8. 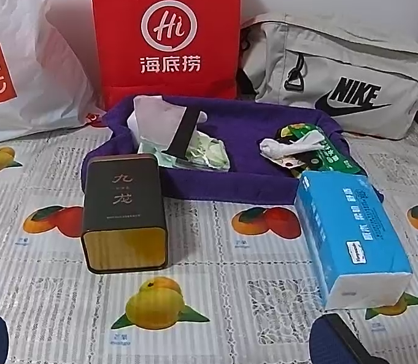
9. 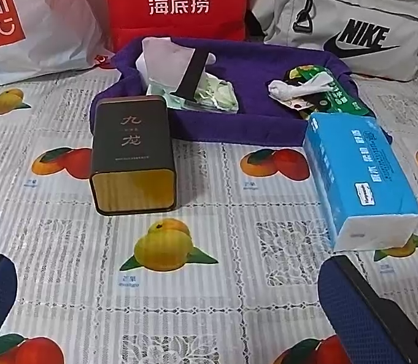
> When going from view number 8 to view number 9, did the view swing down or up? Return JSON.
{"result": "down"}
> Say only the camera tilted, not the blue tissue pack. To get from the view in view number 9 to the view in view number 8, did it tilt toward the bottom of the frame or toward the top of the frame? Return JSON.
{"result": "toward the top of the frame"}
